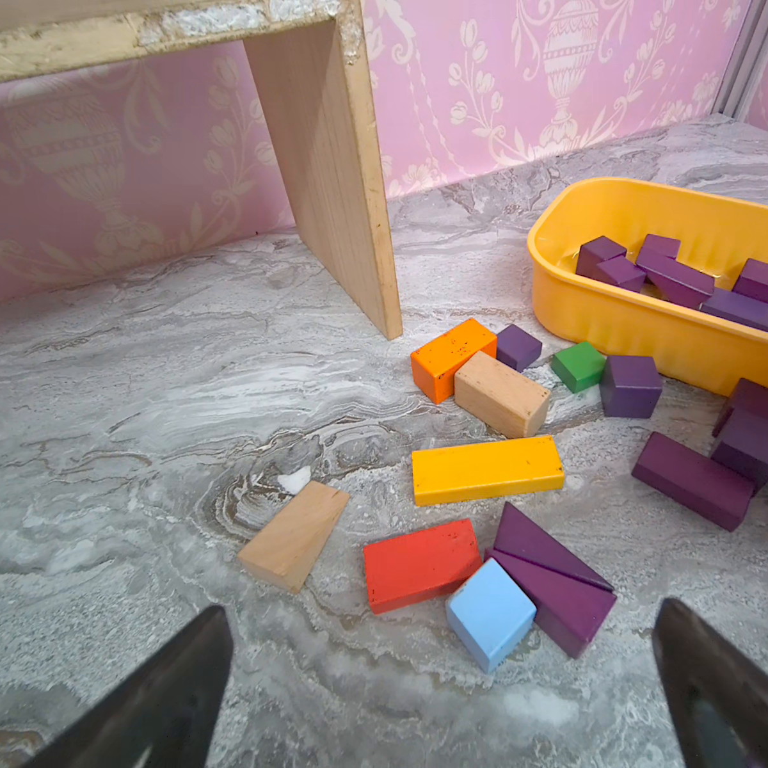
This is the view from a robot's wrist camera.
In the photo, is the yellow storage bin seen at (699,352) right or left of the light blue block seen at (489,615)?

Right.

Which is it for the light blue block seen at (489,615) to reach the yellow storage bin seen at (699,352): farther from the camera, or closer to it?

Farther.

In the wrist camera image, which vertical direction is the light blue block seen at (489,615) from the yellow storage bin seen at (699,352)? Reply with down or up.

Down.

